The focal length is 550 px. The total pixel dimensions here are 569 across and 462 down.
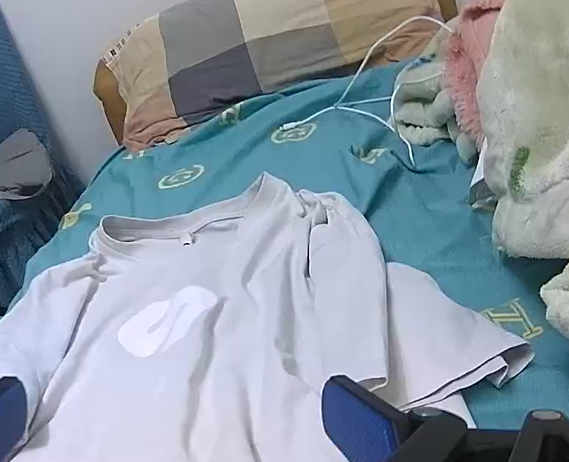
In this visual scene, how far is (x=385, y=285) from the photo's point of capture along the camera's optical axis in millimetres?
409

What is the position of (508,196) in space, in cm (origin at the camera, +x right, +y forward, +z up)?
(18.1, 41.1, 2.8)

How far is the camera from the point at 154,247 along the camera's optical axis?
62.0 cm

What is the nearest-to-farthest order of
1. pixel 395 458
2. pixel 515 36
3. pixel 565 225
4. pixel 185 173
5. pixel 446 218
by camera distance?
pixel 395 458, pixel 565 225, pixel 515 36, pixel 446 218, pixel 185 173

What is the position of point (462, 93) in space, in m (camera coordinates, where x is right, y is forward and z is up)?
(0.203, 0.573, 0.152)

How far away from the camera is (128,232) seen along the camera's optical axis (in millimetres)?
631

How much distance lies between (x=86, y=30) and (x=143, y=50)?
0.268 metres

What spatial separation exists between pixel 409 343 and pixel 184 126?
73.3 cm

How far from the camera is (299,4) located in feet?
3.358

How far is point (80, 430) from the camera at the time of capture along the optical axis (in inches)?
14.63

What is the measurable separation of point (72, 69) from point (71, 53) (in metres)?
0.044

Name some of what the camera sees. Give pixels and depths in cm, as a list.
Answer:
- teal bed sheet (430, 233): 51.4 cm
- pale T-shirt (203, 343): 40.9 cm
- checked pillow (277, 21): 101.7 cm

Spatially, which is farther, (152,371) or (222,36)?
(222,36)

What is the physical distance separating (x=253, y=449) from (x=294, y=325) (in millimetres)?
128

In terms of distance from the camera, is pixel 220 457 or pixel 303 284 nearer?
pixel 220 457

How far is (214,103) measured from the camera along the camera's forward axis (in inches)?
38.91

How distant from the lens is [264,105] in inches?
37.52

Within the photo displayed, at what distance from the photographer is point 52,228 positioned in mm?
1159
